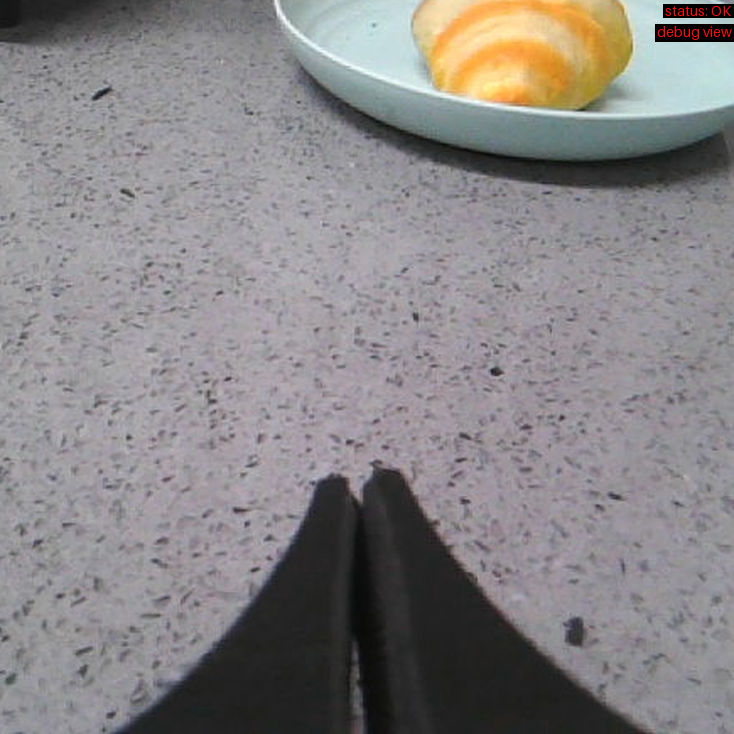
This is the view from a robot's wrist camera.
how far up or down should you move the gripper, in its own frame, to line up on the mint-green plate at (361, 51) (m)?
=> 0.050 up
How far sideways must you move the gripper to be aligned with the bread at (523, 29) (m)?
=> 0.058 right
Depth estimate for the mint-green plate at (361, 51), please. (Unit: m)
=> 0.359
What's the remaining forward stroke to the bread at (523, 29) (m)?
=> 0.208
